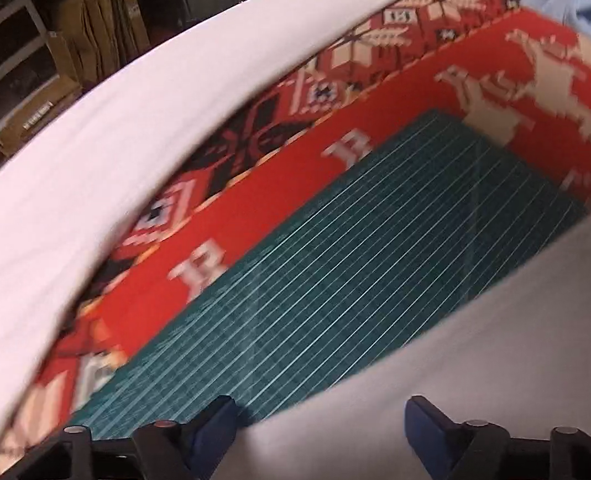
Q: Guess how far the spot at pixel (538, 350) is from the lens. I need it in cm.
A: About 15.5 cm from the camera.
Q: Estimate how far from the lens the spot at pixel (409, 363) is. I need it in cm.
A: The spot at pixel (409, 363) sits about 16.3 cm away.
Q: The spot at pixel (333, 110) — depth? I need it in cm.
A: Somewhere near 27.0 cm.
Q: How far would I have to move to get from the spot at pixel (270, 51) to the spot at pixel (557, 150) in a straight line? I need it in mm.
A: roughly 236 mm
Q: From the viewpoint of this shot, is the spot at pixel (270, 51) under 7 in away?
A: Nope
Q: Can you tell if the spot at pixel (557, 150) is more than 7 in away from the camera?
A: Yep
